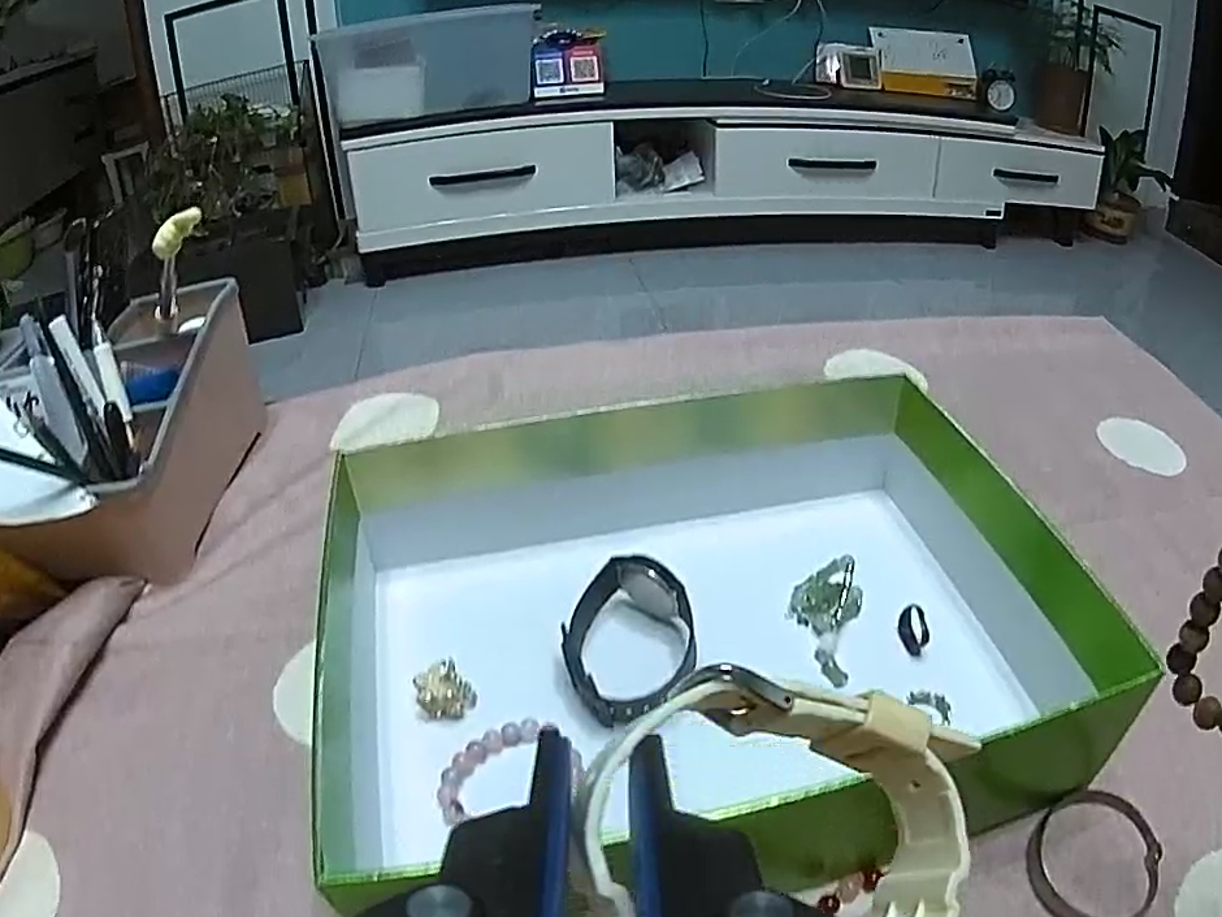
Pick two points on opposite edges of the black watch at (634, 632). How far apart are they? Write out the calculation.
Actual size ~ 6.3 cm
Edge pixels: (575, 692), (681, 585)
Size in the image = sqrt((681 - 575)**2 + (692 - 585)**2) = 151 px
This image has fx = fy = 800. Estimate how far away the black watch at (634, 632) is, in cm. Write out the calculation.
Distance = focal length * actual size / size in the image = 800 * 6.3 / 151 = 33.4 cm
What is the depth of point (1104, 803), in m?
0.260
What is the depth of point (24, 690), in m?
0.305
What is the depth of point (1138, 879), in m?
0.233
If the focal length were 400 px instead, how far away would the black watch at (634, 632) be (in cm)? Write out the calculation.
Distance = focal length * actual size / size in the image = 400 * 6.3 / 151 = 16.7 cm
